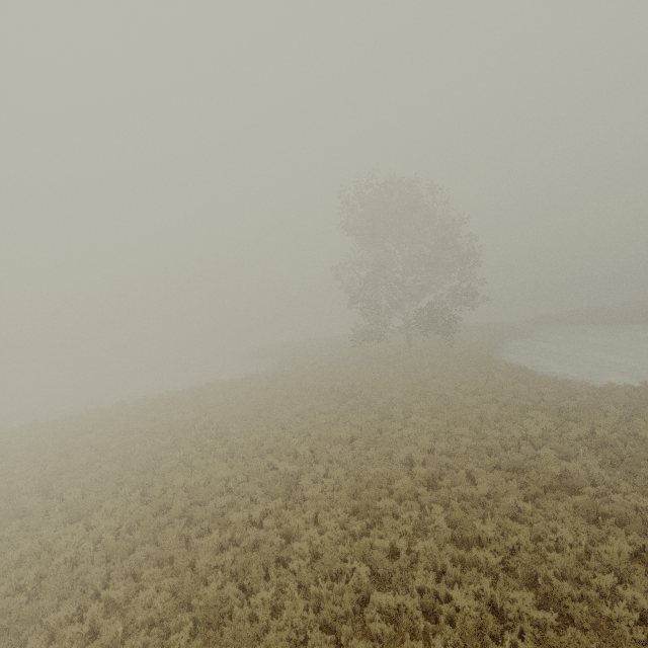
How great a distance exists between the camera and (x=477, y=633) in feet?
20.6

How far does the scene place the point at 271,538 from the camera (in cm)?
962

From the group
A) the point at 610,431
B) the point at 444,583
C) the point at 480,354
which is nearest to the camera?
the point at 444,583

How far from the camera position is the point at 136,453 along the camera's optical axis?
15.9 m

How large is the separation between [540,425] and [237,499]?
1301 cm

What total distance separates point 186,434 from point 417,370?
1732 centimetres

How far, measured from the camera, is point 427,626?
674 centimetres

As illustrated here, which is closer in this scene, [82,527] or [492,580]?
[492,580]

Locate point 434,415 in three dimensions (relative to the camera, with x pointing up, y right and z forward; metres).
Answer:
(-4.90, 5.92, 17.31)

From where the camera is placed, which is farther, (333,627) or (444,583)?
(444,583)

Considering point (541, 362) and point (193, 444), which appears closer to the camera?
point (193, 444)

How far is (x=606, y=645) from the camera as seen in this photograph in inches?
235

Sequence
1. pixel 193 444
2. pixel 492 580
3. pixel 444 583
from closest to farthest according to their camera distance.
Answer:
1. pixel 492 580
2. pixel 444 583
3. pixel 193 444

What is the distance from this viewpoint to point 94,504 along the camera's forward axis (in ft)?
39.5

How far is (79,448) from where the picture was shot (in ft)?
60.1

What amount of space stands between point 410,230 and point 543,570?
29706 mm

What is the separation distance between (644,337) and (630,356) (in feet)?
29.1

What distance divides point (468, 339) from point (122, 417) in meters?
33.2

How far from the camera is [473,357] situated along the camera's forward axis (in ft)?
92.5

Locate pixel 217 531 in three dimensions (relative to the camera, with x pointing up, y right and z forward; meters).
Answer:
(-6.22, -3.21, 9.73)
